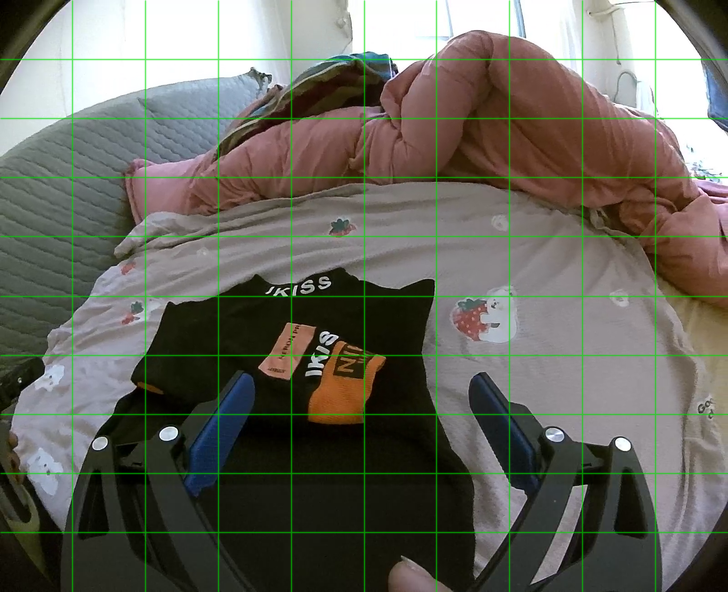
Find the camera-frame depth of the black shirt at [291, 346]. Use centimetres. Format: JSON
{"value_cm": 28.6}
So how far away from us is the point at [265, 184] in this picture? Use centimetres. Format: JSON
{"value_cm": 55.5}
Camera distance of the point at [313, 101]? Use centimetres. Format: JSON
{"value_cm": 53.6}
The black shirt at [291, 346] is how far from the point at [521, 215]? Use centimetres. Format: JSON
{"value_cm": 44.2}
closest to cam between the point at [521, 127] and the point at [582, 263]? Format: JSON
{"value": "point at [582, 263]"}
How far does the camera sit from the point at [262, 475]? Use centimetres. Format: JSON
{"value_cm": 17.9}
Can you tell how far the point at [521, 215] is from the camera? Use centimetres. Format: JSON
{"value_cm": 43.2}
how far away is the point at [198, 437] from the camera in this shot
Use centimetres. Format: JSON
{"value_cm": 6.6}
